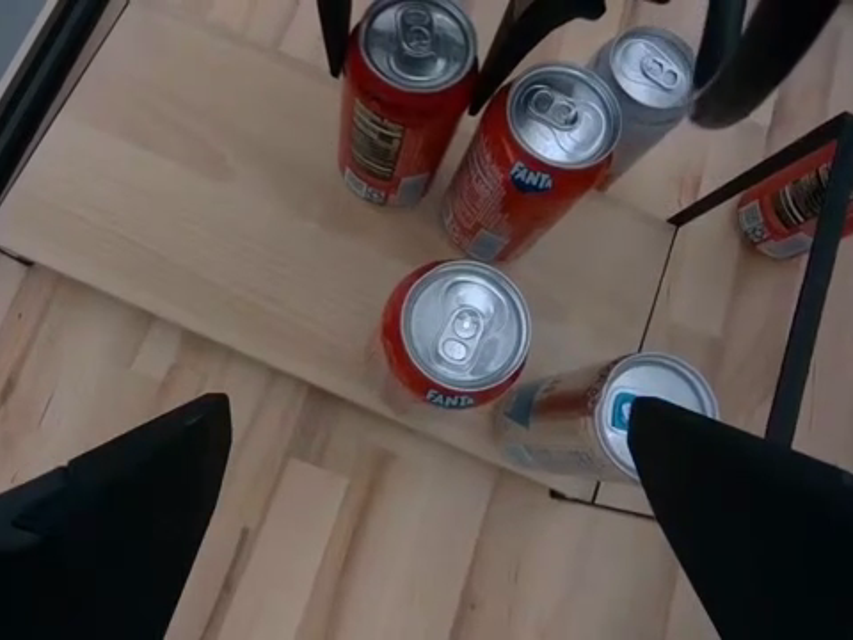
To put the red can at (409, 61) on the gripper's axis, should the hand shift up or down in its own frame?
Up
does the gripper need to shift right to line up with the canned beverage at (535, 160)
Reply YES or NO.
YES
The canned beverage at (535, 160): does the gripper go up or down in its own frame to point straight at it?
Up
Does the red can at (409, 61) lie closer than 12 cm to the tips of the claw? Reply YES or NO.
NO
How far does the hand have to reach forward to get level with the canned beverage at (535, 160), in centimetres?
About 17.4 cm
